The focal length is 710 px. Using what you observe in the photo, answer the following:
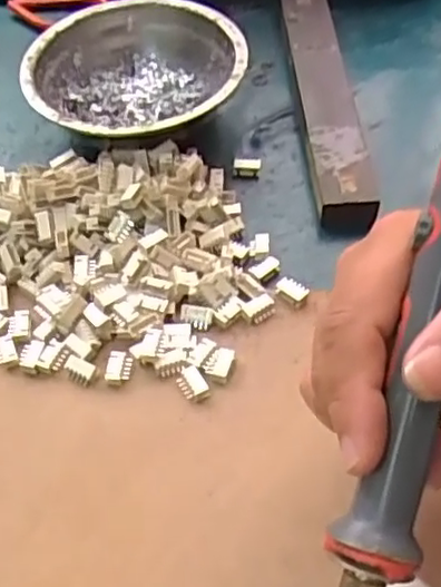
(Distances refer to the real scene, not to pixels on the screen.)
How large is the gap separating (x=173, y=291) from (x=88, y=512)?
117 mm

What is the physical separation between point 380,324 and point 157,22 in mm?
318

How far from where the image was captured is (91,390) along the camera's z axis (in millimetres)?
327

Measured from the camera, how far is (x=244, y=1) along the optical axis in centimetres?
52.1

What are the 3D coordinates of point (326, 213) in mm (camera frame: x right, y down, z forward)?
(55, -41, 386)

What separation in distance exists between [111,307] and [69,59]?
0.610 ft

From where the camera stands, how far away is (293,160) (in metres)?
0.426

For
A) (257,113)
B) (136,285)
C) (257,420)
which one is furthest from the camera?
(257,113)

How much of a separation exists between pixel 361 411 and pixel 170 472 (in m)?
0.123

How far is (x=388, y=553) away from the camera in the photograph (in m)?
0.194

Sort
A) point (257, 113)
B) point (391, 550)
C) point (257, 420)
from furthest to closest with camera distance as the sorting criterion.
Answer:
point (257, 113) → point (257, 420) → point (391, 550)

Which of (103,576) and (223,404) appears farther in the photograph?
(223,404)

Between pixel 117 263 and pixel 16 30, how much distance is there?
0.231 metres

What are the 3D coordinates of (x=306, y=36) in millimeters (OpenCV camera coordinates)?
(52, -157, 468)

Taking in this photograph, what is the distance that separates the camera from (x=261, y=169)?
0.419 metres

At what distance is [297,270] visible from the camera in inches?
14.77

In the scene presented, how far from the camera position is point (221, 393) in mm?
325

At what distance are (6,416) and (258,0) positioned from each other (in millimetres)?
349

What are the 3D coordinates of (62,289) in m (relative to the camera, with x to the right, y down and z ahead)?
(-0.080, -0.002, 0.357)

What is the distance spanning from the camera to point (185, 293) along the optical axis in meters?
0.355

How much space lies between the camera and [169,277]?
0.360 m

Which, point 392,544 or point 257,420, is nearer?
point 392,544

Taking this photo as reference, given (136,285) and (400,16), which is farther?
(400,16)
